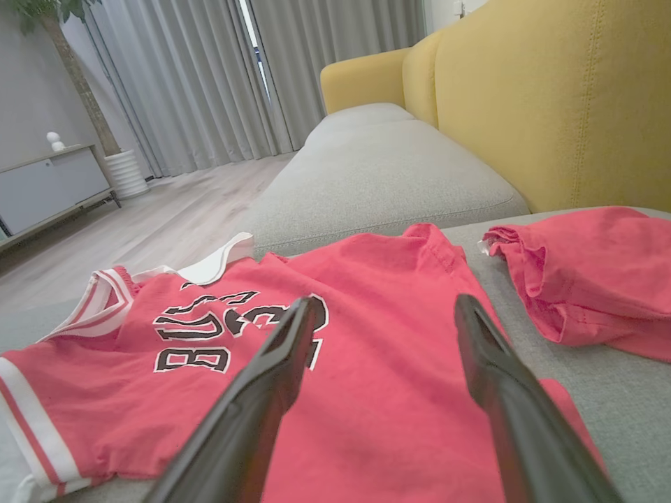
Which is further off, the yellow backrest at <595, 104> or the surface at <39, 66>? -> The surface at <39, 66>.
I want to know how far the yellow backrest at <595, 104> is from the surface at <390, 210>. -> Roughly 32.3 centimeters.
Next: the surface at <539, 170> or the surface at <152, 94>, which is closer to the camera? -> The surface at <539, 170>.
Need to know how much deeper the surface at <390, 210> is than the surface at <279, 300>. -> Roughly 26.4 centimeters.
